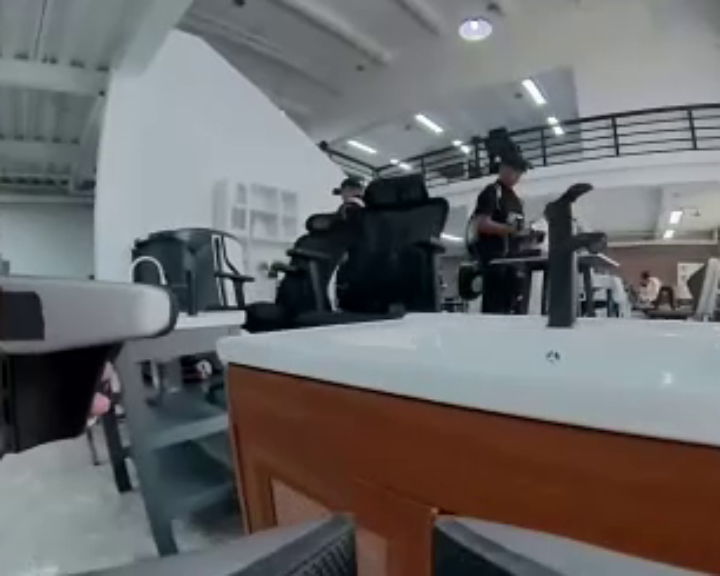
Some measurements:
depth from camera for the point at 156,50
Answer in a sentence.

Its depth is about 238 cm.

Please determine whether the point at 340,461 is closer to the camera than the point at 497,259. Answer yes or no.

Yes

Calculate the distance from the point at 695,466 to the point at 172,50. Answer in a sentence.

It comes to 501 cm.

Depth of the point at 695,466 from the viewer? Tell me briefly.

About 12 cm.

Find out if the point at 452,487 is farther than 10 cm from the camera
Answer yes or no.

Yes

